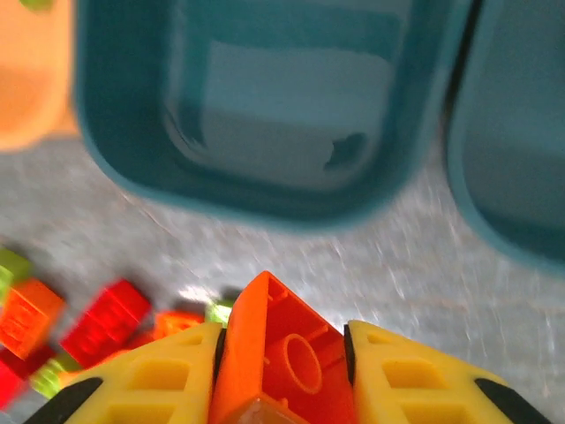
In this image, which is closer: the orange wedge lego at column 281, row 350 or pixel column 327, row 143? That would be the orange wedge lego at column 281, row 350.
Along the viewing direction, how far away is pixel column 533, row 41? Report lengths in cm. The depth is 17.4 cm.
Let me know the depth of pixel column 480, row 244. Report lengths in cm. Roughly 19.9 cm from the viewpoint.
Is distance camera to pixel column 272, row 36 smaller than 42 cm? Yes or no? yes
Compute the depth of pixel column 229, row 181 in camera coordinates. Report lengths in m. Roughly 0.208 m.
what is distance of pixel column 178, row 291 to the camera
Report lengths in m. Its depth is about 0.245 m.
